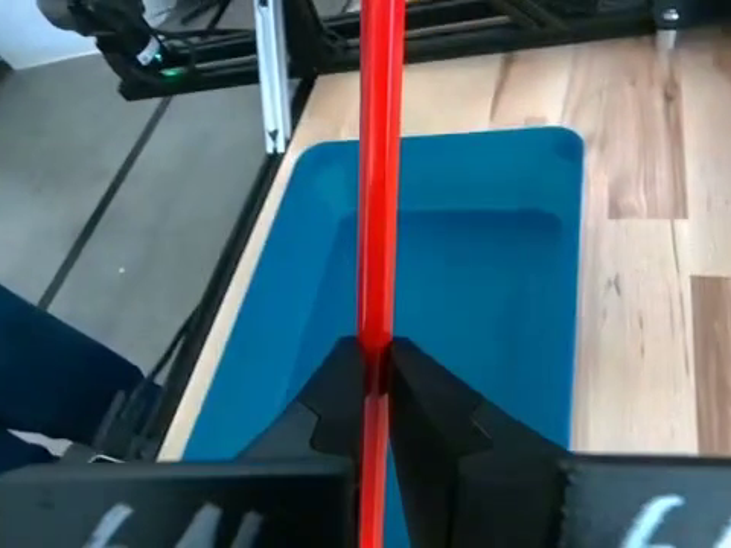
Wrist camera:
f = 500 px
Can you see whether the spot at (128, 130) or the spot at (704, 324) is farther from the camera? The spot at (128, 130)
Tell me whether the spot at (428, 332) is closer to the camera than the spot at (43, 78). Yes
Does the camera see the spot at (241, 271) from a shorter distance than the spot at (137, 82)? Yes
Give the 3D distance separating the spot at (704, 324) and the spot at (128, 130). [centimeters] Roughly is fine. About 250cm
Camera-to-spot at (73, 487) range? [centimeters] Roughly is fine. About 3cm
